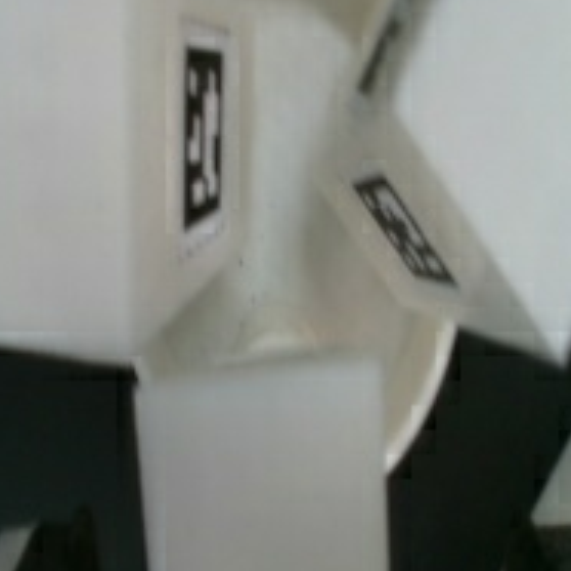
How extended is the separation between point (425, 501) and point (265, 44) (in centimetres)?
11.0

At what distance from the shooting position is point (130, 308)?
0.077 m

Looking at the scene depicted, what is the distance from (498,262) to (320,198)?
87 mm

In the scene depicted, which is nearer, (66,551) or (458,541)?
(66,551)

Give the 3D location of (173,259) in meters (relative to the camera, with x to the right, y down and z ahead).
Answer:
(-0.021, -0.003, 0.092)

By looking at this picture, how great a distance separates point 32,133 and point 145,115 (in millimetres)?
17

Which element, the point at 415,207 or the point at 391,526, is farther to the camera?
the point at 391,526

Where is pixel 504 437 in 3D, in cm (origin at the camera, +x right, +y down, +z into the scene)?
(8.0, 3.1, 18.0)

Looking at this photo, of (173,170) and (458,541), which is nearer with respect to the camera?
(173,170)

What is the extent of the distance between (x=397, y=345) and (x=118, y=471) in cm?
10.5

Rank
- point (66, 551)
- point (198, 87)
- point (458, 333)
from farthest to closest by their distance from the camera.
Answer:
point (458, 333) > point (198, 87) > point (66, 551)

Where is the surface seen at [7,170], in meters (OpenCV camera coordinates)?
(-0.043, -0.010, 0.074)

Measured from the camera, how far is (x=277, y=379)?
6.8 cm

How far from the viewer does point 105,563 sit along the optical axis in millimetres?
184

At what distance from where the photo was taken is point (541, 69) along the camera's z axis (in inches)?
2.84

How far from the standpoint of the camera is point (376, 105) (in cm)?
8.3

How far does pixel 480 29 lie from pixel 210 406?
49mm

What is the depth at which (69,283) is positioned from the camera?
0.076m

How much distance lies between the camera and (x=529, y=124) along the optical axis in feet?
0.240

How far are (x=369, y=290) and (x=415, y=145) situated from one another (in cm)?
9.1

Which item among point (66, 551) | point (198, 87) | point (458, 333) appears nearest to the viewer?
point (66, 551)

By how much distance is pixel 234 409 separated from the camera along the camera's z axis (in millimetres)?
68

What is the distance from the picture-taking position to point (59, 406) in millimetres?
174
